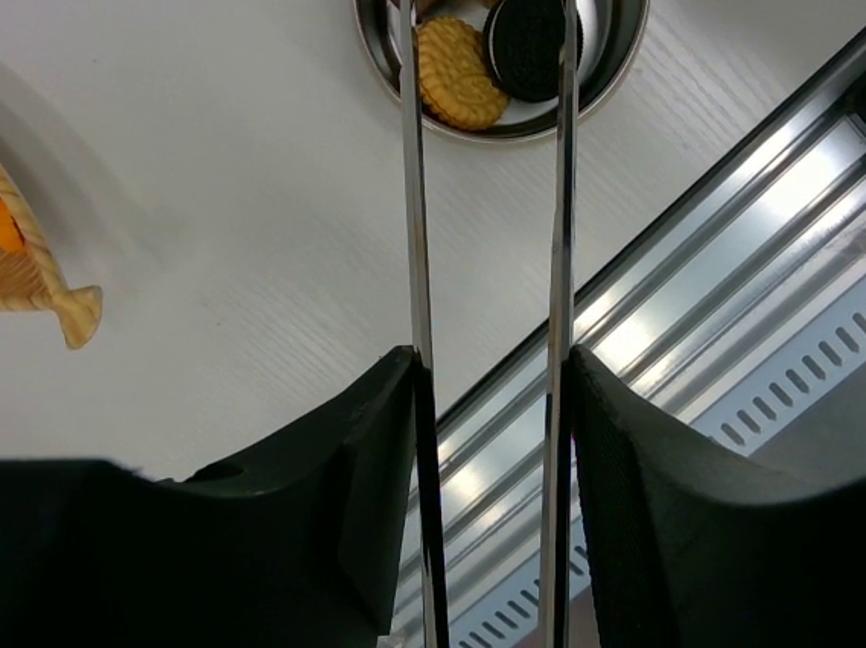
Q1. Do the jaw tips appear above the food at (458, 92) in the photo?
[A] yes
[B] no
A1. B

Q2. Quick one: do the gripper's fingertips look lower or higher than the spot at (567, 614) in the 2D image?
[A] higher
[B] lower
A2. A

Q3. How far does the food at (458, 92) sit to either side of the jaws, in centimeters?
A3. 1.3 cm left.

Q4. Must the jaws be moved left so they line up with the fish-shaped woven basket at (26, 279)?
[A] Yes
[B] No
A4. A

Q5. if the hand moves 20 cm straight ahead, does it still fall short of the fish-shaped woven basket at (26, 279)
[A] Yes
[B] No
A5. B

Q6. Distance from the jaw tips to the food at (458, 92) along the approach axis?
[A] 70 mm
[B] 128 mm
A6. B

